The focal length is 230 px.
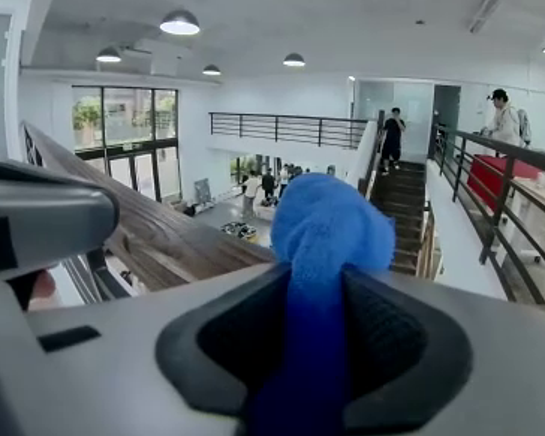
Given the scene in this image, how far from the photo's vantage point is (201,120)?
7883 mm

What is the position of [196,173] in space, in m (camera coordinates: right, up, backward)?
(-2.905, 1.599, -8.482)

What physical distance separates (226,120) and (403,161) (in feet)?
20.193

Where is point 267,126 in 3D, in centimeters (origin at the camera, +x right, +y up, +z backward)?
(-23.5, 291.6, -692.7)

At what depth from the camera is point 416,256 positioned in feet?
12.497

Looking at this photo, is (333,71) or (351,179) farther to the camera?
(333,71)

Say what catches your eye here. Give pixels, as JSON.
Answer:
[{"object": "rail", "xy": [168, 241]}, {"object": "cloth", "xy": [321, 300]}]

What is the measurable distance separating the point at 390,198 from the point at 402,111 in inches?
136.03

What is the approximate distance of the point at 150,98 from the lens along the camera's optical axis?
633.1 cm

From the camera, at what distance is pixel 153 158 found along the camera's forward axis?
713.4 cm

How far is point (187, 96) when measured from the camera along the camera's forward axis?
23.284 feet

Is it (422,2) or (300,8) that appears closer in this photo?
(422,2)

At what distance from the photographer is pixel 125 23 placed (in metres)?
3.814

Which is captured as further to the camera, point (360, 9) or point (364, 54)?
point (364, 54)

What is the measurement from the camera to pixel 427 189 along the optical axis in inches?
162.00

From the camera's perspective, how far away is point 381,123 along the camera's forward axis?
495.1 centimetres

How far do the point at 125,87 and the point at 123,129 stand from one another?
1.256 meters

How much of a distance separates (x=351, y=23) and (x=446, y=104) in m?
3.973
